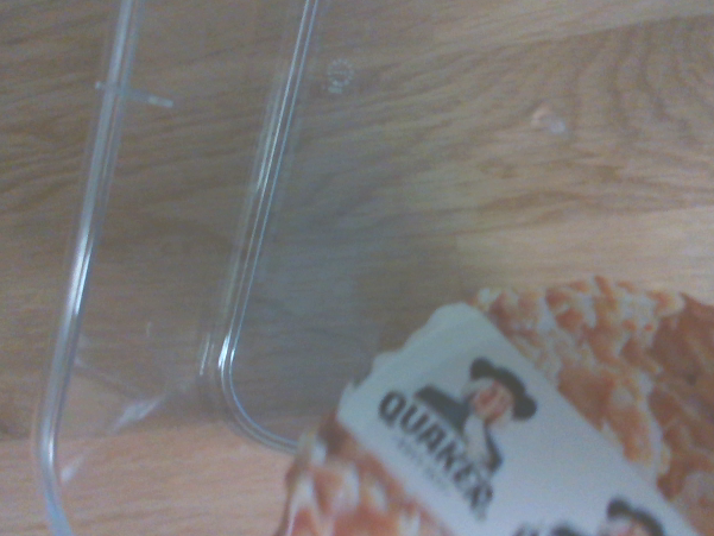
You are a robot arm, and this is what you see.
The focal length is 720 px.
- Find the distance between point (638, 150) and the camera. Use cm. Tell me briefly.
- Approximately 18.6 centimeters.
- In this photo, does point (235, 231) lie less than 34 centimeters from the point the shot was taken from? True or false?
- True.
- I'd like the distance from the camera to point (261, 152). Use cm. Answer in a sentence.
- It's roughly 19.6 centimeters from the lens.
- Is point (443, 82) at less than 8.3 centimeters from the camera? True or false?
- False.
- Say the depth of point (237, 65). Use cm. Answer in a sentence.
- It's roughly 19.4 centimeters from the lens.
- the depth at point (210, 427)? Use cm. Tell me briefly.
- Looks like 20.8 centimeters.
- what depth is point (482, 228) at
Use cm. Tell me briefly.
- Depth: 19.3 centimeters.
